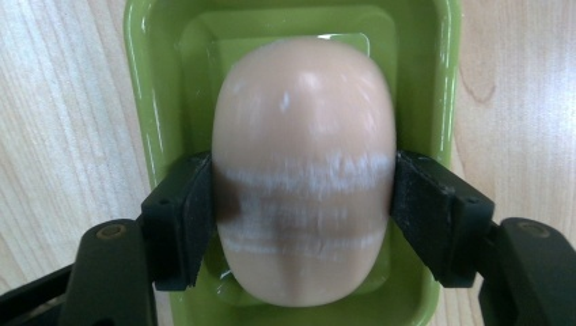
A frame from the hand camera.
Wider than 3 cm? I mean the pale peach oval soap.
yes
The pale peach oval soap — real length? I need it in centimeters. A rough figure will do.
7 cm
Tell me the distance from the camera to the tray. I need it in centimeters. A rough figure will do.
10 cm
How far is the pale peach oval soap from where the picture was taken? I need it in centimeters. A rough figure will do.
7 cm
What's the spatial distance between the pale peach oval soap at (304, 135) and the tray at (189, 37)? I need it in centimeters. A rough figure will do.
6 cm
